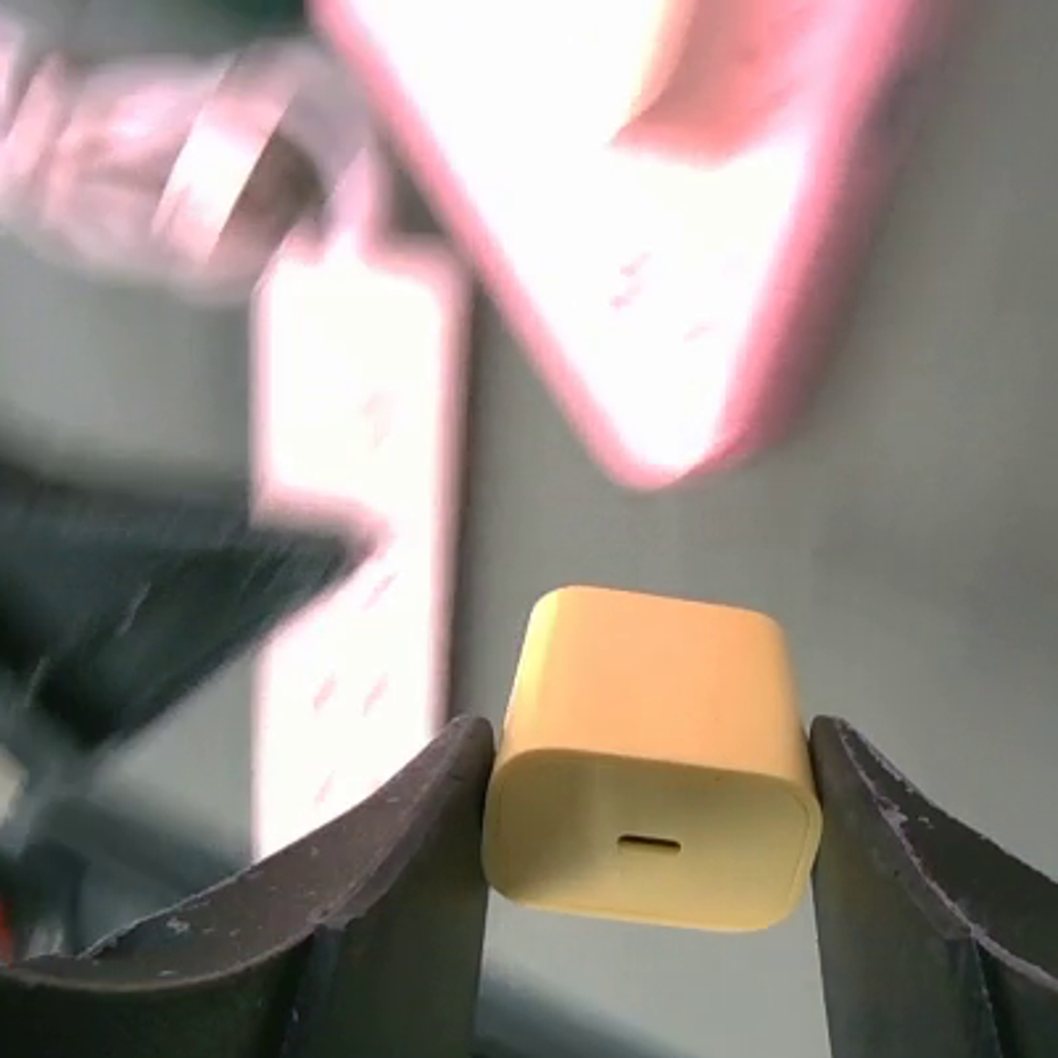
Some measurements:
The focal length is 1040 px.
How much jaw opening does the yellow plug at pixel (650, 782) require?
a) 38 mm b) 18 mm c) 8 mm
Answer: a) 38 mm
